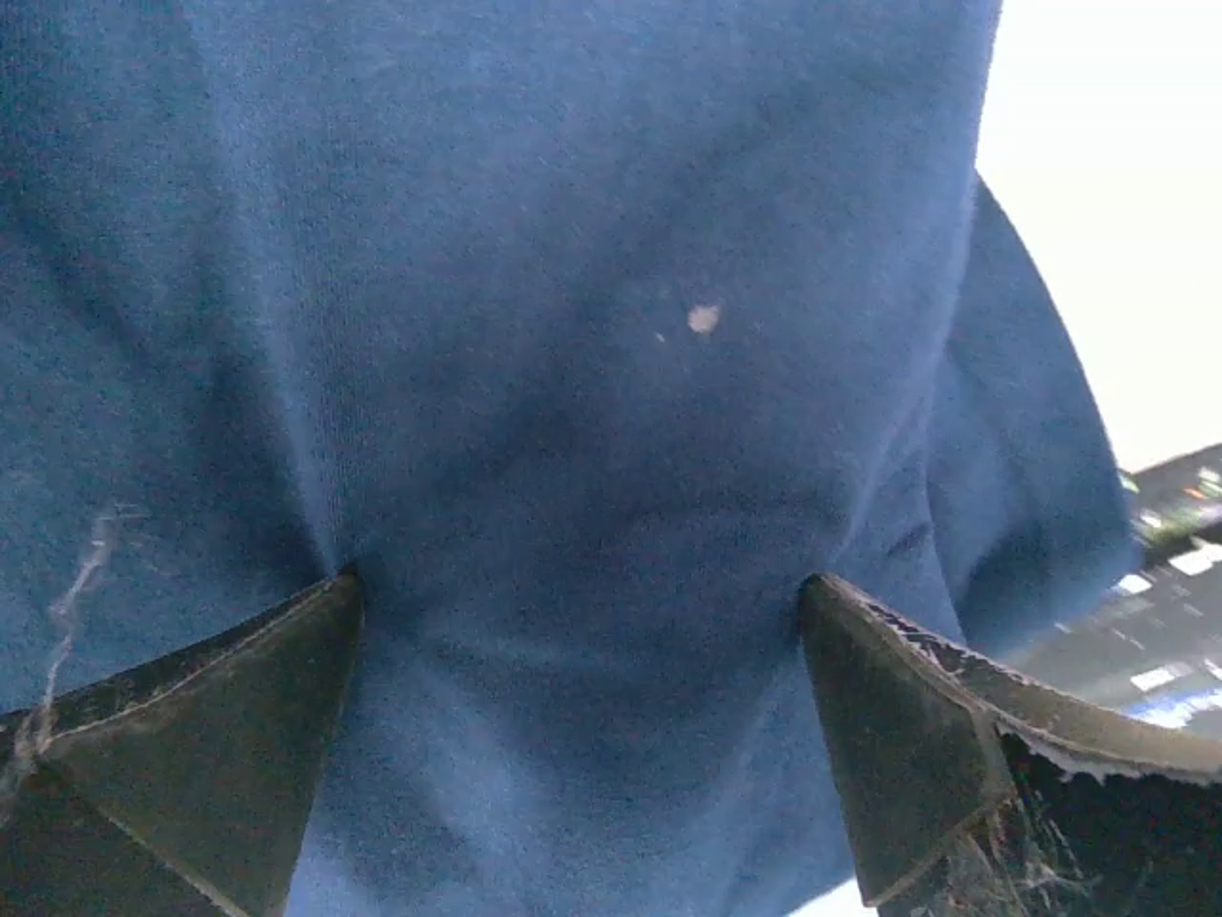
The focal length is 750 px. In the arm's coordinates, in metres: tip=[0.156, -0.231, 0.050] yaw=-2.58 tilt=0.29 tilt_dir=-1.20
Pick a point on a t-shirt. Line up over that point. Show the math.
T-shirt: pixel (592, 319)
Going straight down, the gripper lands at: (579, 586)
Offset right in the picture ≈ 0.003 m
Offset up in the picture ≈ 0.054 m
Picture right, in the arm's axes = (cos(yaw), sin(yaw)) = (cos(-2.58), sin(-2.58)) = (-0.846, -0.533)
Picture up, in the arm's axes = (-sin(yaw), cos(yaw)) = (0.533, -0.846)
Move = offset right × picture right + offset up × picture up = 0.003 × (-0.846, -0.533) + 0.054 × (0.533, -0.846) = (0.026, -0.047) m
Goal = tip + move = (0.156, -0.231) + (0.026, -0.047) = (0.182, -0.278) m
Distance to move = √(0.026² + (-0.047)²) = 0.054 m
Lined up before moving (within 0.02 m)? 0.054 ≥ 0.02, so no
